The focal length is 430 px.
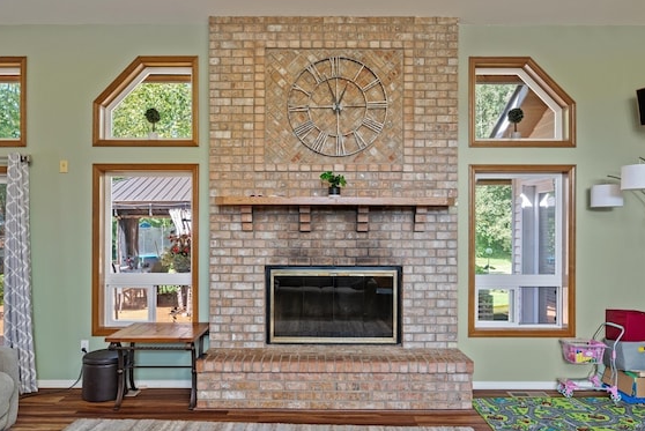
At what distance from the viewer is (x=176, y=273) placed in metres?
3.90

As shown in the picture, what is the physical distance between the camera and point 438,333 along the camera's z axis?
3.65m

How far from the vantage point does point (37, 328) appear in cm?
375

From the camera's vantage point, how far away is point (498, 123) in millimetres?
3971

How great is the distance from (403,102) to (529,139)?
1.19 metres

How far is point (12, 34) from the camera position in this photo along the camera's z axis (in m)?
3.84

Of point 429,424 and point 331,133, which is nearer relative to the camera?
point 429,424

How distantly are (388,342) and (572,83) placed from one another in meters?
2.76

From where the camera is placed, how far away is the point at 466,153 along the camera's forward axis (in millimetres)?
3815

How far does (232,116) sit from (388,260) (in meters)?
1.81

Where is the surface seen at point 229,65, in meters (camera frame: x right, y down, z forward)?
(-0.79, -1.27, 3.72)

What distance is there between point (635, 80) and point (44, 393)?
573 centimetres

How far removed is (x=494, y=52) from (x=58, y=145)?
389 cm

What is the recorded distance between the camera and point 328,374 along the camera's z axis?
3.30m

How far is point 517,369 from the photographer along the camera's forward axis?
3769mm

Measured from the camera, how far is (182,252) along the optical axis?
3914 mm

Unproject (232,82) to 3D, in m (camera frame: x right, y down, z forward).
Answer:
(-0.76, -1.13, 3.72)

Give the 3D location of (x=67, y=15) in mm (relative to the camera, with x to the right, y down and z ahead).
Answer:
(-2146, -1681, 3684)

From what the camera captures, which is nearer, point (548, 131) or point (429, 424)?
point (429, 424)

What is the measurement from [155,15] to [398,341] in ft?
11.2

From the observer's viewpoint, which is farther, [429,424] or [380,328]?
[380,328]
